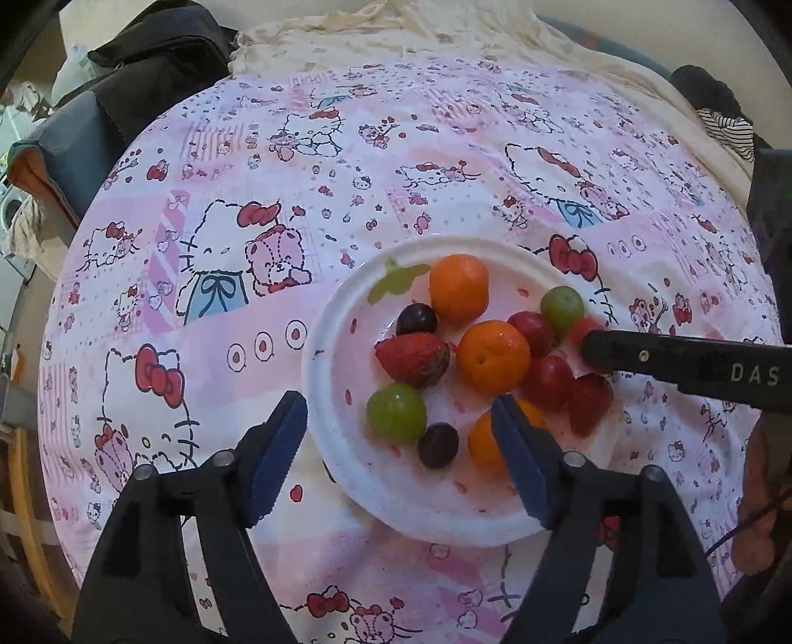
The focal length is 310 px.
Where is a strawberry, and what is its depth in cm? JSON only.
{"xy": [414, 358], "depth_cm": 16.3}
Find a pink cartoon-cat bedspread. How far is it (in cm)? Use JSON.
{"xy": [207, 253], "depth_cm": 20.9}
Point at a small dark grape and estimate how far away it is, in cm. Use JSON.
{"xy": [438, 446], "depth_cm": 14.9}
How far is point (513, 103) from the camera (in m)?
0.368
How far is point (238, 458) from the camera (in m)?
0.071
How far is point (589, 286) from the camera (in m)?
0.215
